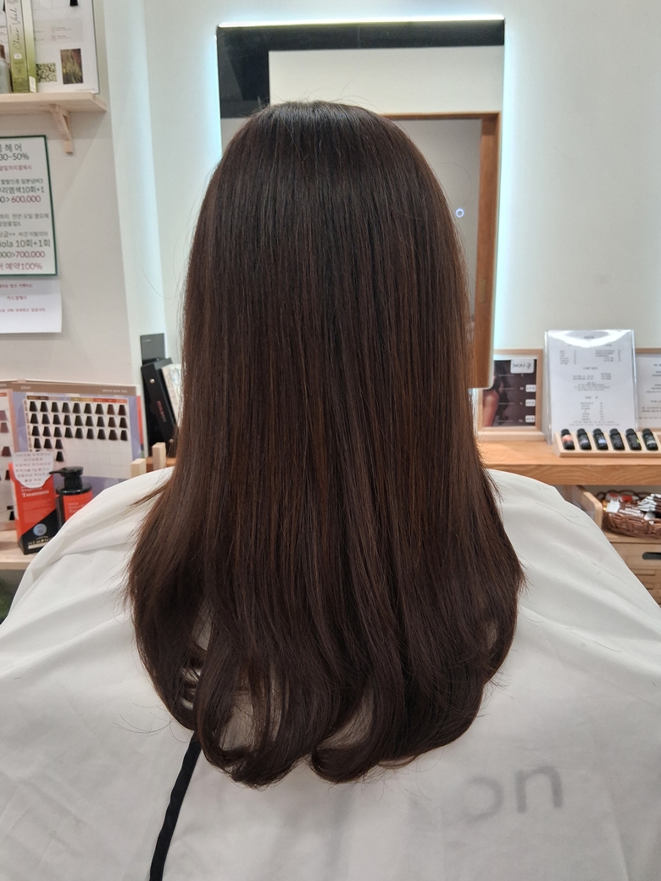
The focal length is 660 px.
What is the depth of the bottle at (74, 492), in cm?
141.0
